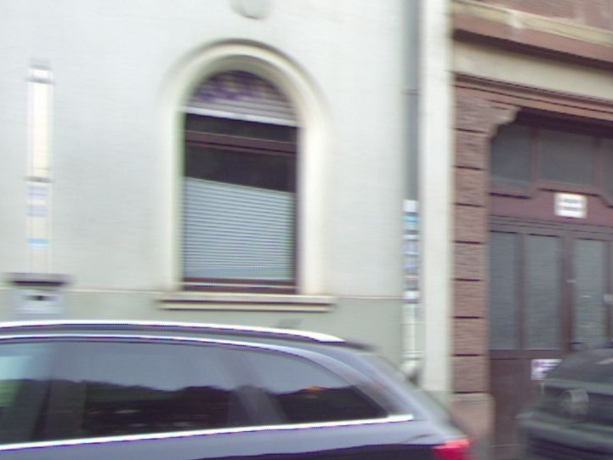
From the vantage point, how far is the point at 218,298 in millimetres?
7352

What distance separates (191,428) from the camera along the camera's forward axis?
11.3ft

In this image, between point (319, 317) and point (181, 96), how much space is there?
7.16ft

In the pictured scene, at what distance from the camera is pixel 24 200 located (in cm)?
707

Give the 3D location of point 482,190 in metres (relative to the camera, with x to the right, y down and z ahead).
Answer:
(1.79, -0.40, 8.42)

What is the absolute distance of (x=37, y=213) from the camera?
7044mm

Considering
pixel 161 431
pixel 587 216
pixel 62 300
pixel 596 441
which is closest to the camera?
pixel 161 431

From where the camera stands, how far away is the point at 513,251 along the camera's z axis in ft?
27.8

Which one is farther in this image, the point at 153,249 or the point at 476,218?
the point at 476,218

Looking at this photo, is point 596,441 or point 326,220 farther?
point 326,220

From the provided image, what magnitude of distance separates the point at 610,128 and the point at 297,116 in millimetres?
3568

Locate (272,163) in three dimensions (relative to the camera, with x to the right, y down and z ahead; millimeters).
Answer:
(-347, -736, 10209)

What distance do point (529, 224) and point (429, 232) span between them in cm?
130

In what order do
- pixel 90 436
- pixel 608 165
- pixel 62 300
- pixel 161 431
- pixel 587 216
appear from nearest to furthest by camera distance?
pixel 161 431
pixel 90 436
pixel 62 300
pixel 587 216
pixel 608 165

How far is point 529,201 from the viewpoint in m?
8.59

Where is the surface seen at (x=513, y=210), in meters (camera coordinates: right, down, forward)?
(2.12, -0.21, 8.47)

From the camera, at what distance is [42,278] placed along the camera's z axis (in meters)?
6.36

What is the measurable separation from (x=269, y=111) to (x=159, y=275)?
1783 mm

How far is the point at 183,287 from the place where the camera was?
7.26 metres

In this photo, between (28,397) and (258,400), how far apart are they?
34.4 inches

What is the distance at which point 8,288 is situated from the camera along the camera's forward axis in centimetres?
614

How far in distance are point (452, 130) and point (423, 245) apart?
1114 mm

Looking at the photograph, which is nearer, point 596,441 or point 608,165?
point 596,441
